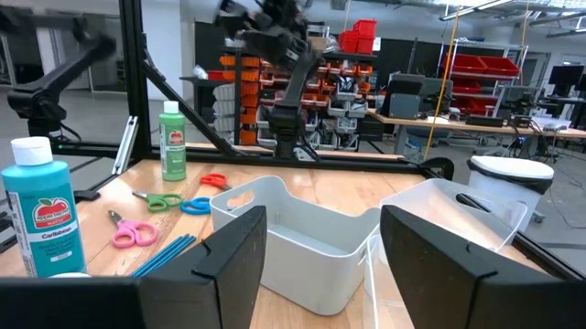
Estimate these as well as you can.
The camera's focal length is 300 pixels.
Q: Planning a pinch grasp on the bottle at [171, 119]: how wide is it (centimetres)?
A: 4.4
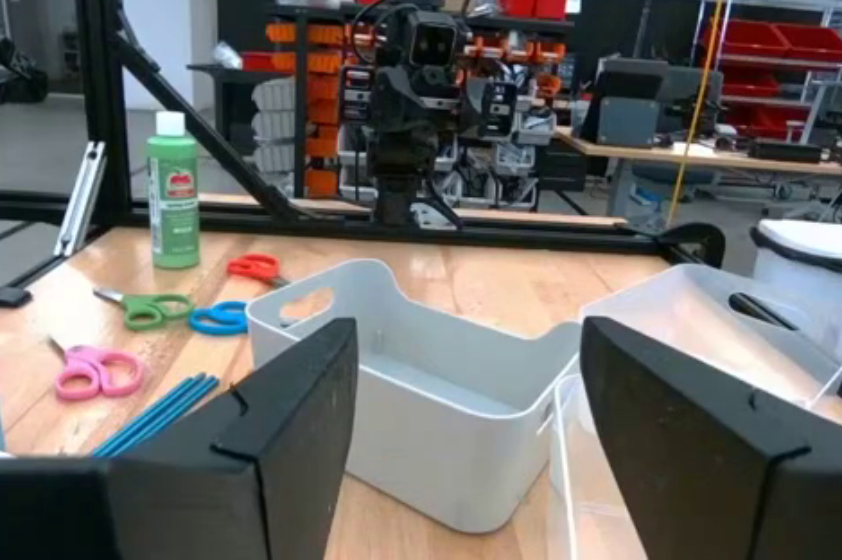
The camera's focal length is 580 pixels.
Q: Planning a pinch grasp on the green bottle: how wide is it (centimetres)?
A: 4.6
